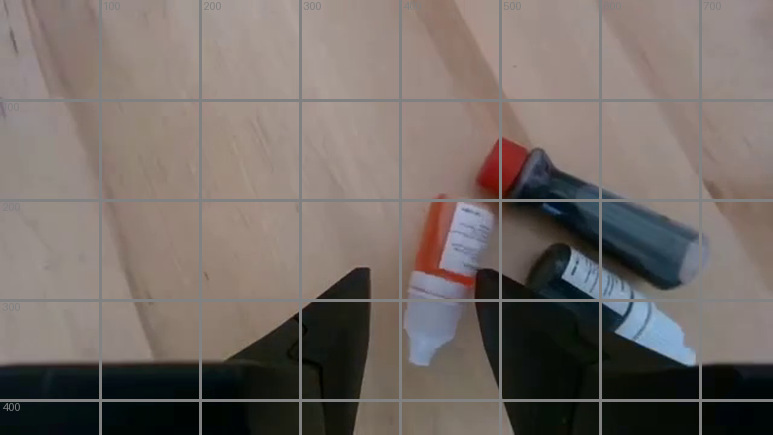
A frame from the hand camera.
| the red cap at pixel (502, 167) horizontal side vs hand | right |
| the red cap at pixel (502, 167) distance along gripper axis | 16mm |
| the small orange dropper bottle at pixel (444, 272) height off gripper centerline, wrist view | up by 6mm |
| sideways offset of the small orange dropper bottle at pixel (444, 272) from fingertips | right by 5mm |
